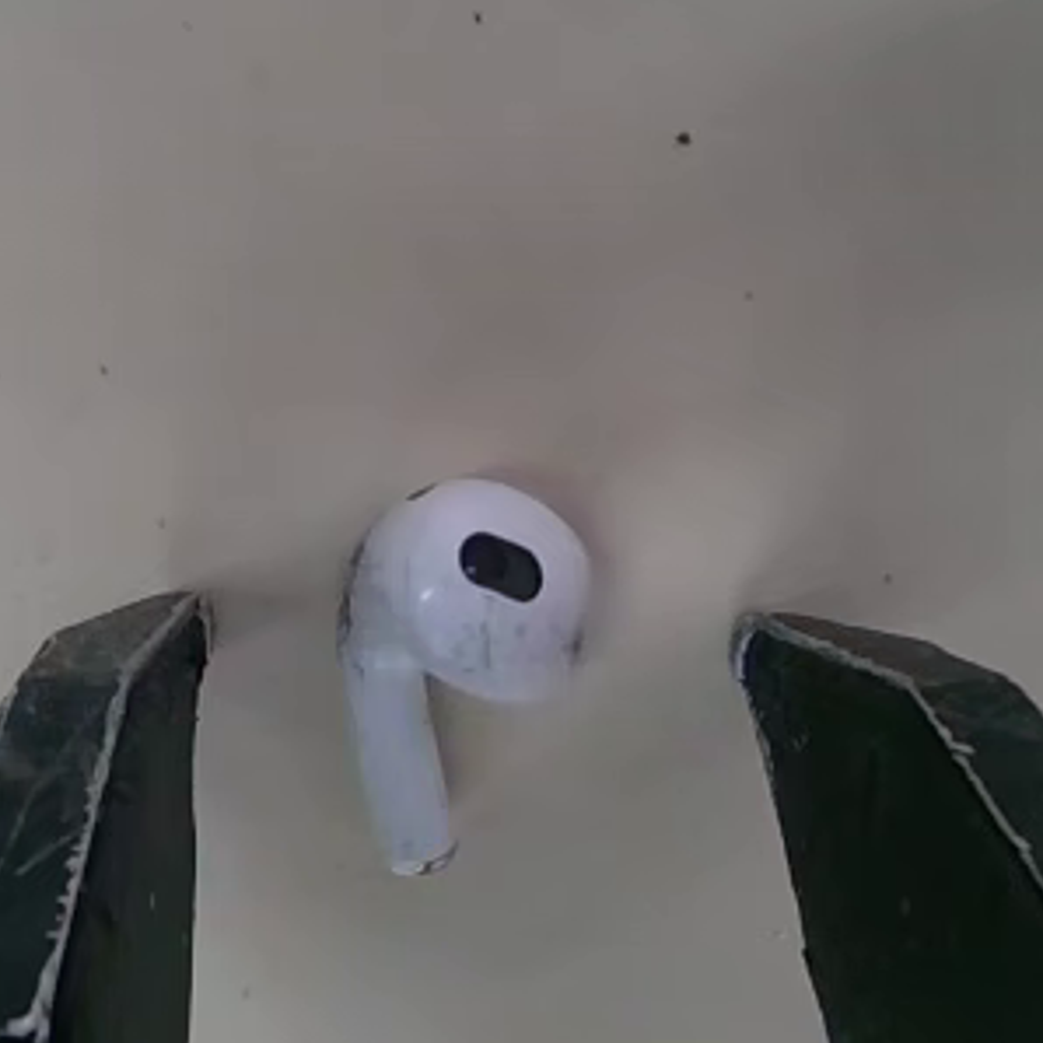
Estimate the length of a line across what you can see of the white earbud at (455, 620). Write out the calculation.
Physical size ≈ 2.5 cm
Opposite edges: (358, 770), (536, 498)
Size in the image = sqrt((536 - 358)^2 + (770 - 498)^2) = 325 px
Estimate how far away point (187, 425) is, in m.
0.105
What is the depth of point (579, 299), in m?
0.101
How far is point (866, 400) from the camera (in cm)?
10.2
